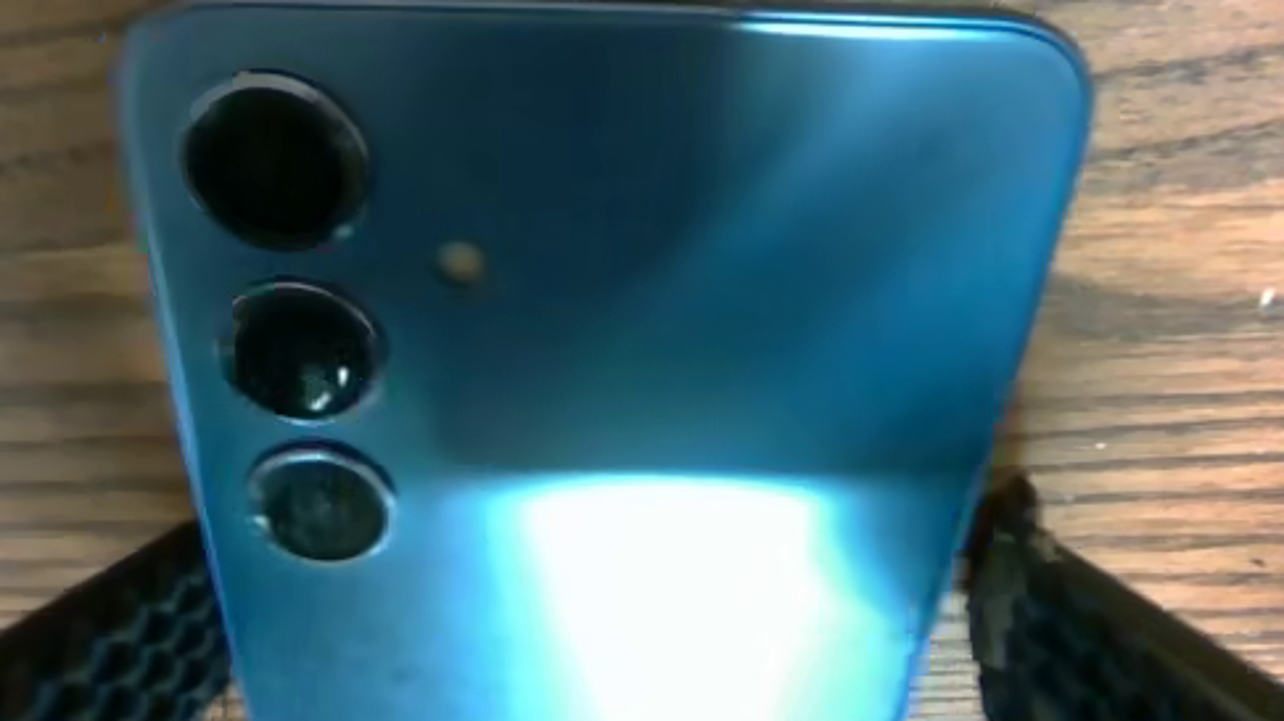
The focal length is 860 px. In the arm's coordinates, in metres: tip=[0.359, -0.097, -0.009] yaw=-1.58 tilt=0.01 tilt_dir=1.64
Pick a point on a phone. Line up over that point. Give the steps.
Phone: pixel (598, 254)
Where the gripper would land: (564, 569)
Gap right in the image ≈ 0.003 m
Gap up in the image ≈ 0.042 m
Image right, in the arm's axes = (cos(yaw), sin(yaw)) = (cos(-1.58), sin(-1.58)) = (-0.009, -1.000)
Image up, in the arm's axes = (-sin(yaw), cos(yaw)) = (1.000, -0.009)
Move = gap right * image right + gap up * image up = 0.003 * (-0.009, -1.000) + 0.042 * (1.000, -0.009) = (0.042, -0.003) m
New position = tip + move = (0.359, -0.097) + (0.042, -0.003) = (0.401, -0.100) m
Length of the move = sqrt(0.042^2 + (-0.003)^2) = 0.042 m
Lined up before the move (within 0.02 m)? 0.042 >= 0.02, so no
